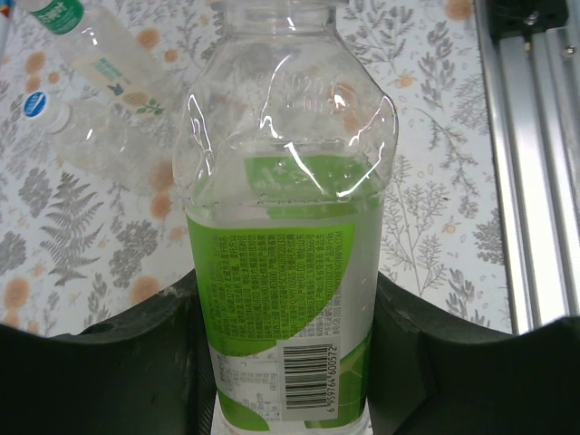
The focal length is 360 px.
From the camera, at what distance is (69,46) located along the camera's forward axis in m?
0.340

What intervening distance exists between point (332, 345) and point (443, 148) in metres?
0.328

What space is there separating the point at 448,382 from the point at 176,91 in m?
0.488

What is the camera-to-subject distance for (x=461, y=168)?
0.356m

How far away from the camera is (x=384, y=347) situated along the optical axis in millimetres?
93

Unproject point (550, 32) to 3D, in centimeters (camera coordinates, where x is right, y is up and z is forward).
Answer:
(27.3, 19.3, 36.4)

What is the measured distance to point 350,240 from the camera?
0.268ft

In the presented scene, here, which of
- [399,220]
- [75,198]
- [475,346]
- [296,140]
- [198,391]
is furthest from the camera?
[75,198]

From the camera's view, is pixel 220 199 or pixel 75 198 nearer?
pixel 220 199

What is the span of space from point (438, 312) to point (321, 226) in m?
0.038

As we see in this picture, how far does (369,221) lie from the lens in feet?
0.272

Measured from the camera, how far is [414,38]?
402mm

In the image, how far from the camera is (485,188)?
1.134ft

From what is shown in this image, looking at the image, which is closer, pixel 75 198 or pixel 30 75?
pixel 75 198

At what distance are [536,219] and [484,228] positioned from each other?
4.6cm

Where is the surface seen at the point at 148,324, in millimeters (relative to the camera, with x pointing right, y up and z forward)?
(-29, -22, 74)

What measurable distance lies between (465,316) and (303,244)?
0.305 m

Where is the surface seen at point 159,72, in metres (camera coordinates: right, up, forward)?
(-0.159, 0.182, 0.439)

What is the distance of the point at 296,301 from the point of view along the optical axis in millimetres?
87

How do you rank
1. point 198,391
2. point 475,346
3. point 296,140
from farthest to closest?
1. point 198,391
2. point 296,140
3. point 475,346

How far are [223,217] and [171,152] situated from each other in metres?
0.400

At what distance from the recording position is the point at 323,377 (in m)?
0.098

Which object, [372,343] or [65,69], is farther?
[65,69]
